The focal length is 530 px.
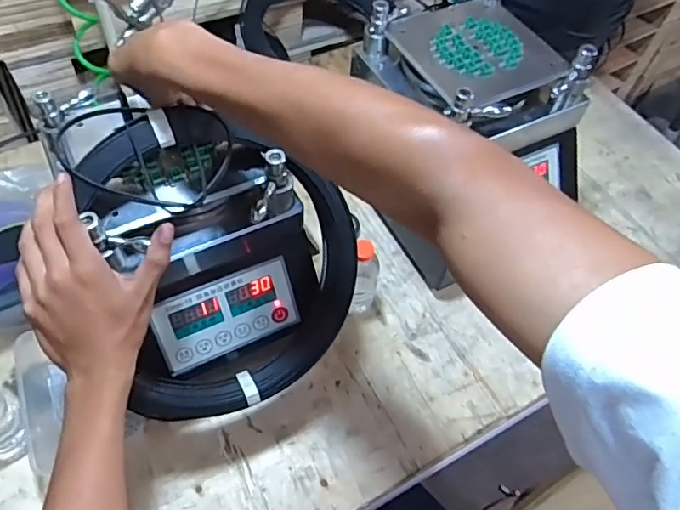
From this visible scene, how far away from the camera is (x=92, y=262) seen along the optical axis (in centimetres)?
43.4

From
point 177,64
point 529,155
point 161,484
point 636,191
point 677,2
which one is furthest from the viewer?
point 677,2

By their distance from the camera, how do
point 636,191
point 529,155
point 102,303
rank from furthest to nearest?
point 636,191, point 529,155, point 102,303

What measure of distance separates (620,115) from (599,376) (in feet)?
3.134

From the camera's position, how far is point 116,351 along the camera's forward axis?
446 millimetres

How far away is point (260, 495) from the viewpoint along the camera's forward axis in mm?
615

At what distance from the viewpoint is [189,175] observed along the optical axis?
20.41 inches

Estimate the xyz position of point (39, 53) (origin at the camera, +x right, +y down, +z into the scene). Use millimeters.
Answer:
(-509, -341, 893)

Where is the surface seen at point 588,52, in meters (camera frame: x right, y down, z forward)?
(0.284, -0.232, 0.615)

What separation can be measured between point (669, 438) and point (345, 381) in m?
0.515

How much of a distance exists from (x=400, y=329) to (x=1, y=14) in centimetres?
77.7

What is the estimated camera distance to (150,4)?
62.1cm

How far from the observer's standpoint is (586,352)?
22.8 cm

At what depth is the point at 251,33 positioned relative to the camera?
0.951 metres

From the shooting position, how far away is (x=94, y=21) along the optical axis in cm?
83.5

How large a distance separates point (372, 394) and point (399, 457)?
8.3 centimetres

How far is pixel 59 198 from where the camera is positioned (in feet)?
1.443

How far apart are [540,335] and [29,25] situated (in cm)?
93.8

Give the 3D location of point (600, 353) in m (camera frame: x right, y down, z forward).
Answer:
(0.108, 0.041, 0.224)

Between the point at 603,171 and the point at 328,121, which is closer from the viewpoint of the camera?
the point at 328,121

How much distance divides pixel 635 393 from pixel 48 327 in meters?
0.428

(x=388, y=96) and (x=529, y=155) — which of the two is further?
(x=529, y=155)

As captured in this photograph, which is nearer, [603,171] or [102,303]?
[102,303]
